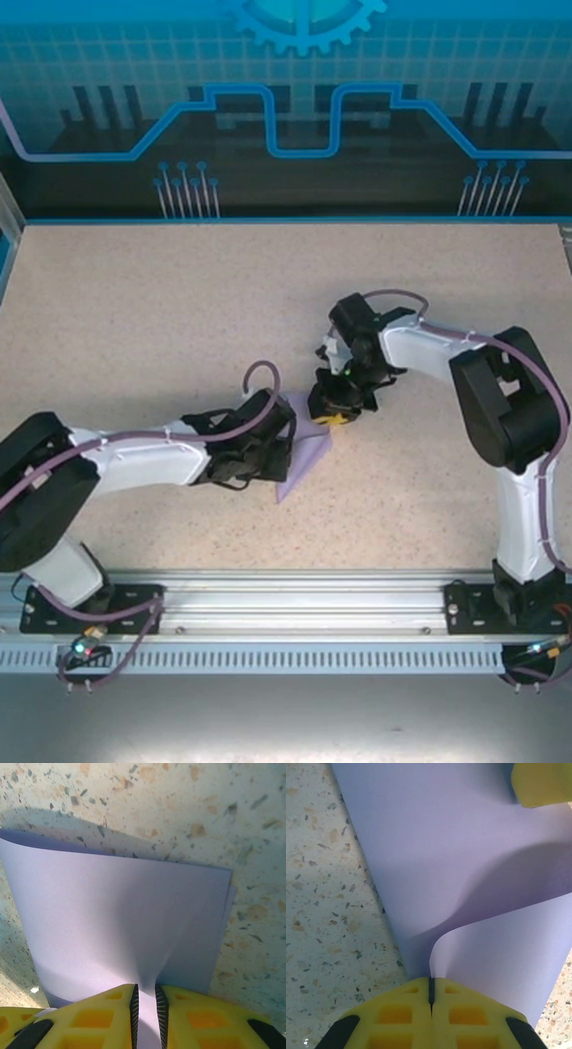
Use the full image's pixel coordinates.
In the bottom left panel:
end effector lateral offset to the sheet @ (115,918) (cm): 1.2 to the left
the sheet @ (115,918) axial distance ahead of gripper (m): 0.005
